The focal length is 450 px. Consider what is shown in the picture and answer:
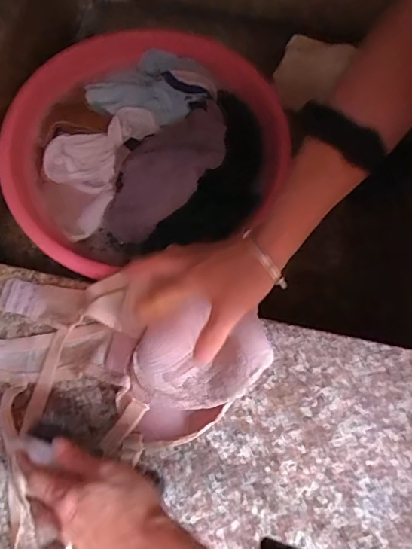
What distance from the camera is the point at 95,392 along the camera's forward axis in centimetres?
46.0

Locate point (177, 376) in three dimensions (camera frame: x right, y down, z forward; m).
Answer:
(-0.028, 0.093, 0.425)

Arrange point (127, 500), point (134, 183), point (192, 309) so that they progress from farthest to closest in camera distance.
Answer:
point (134, 183), point (192, 309), point (127, 500)

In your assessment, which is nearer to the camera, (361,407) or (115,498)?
(115,498)

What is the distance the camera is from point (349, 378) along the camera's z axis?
1.438ft

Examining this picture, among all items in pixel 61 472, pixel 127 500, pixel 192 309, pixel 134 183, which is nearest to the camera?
pixel 127 500

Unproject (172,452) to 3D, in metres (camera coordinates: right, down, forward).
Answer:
(-0.033, 0.165, 0.435)

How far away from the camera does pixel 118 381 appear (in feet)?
1.417

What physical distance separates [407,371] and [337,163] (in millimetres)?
207

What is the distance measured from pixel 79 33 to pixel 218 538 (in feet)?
2.384

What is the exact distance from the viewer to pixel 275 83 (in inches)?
27.52

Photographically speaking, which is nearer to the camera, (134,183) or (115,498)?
(115,498)

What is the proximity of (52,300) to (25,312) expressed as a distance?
0.033 m

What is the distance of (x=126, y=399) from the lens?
17.24 inches

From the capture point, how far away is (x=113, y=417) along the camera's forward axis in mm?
450

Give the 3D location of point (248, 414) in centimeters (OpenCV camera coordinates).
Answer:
(3.8, 12.8, 43.8)

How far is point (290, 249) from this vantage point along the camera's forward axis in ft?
1.210

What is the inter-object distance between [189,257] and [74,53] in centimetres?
35.2

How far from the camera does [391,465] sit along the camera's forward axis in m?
0.413

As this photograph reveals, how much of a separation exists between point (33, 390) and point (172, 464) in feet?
0.528

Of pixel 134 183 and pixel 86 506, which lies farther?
pixel 134 183

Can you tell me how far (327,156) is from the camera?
347 millimetres

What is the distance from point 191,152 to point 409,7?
248 millimetres
